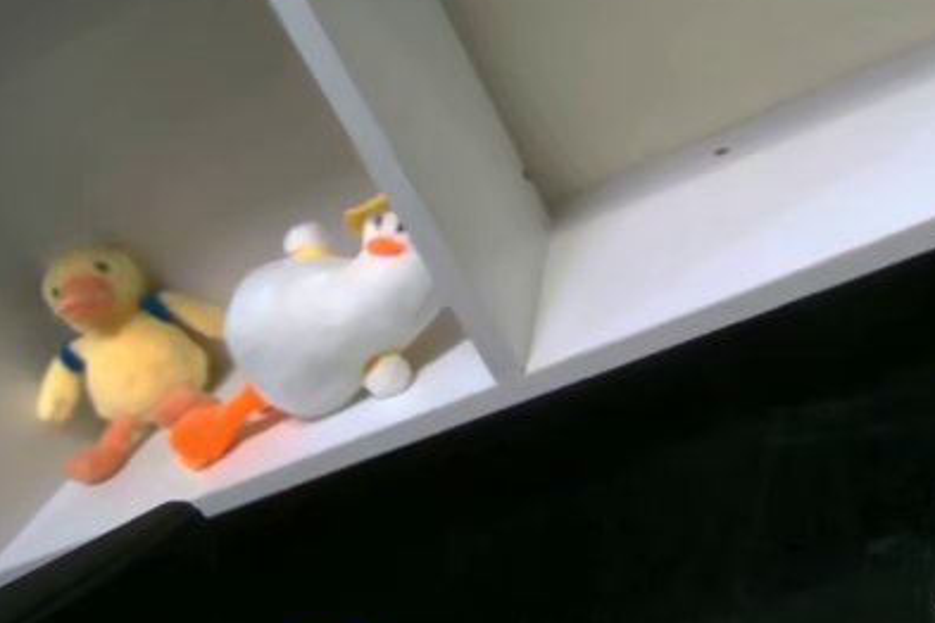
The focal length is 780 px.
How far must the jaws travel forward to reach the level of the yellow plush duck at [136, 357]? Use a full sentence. The forward distance from the fingertips along the gripper's pointing direction to the yellow plush duck at [136, 357] is 29.4 cm.
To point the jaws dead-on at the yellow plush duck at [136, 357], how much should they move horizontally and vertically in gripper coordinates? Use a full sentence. The alignment correction needed for the yellow plush duck at [136, 357] in the gripper's frame is 26.2 cm to the left and 17.4 cm down.
